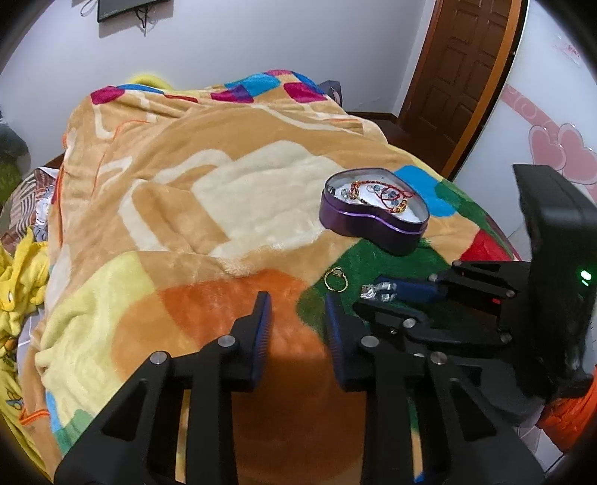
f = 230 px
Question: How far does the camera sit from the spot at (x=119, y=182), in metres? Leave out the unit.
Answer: 0.211

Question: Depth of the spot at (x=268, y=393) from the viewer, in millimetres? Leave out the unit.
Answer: 92

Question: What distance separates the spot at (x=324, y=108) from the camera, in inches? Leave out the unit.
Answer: 22.6

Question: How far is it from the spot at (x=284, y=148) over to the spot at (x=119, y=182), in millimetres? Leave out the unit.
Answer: 216

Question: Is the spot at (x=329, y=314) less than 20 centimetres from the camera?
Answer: Yes

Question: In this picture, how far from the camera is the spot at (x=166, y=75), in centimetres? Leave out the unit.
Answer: 85.4

